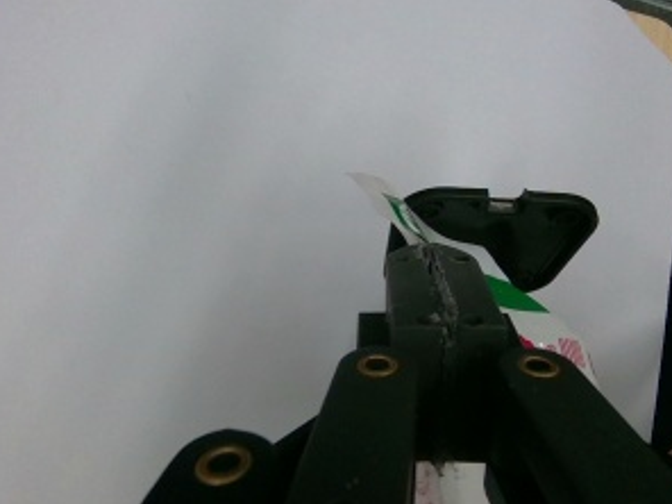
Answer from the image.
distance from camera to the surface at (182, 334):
314 millimeters
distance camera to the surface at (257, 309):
315 millimeters
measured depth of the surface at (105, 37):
361 millimeters
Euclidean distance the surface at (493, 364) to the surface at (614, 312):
280 millimeters
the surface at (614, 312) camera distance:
307 millimeters
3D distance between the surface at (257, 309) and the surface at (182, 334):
48 millimeters
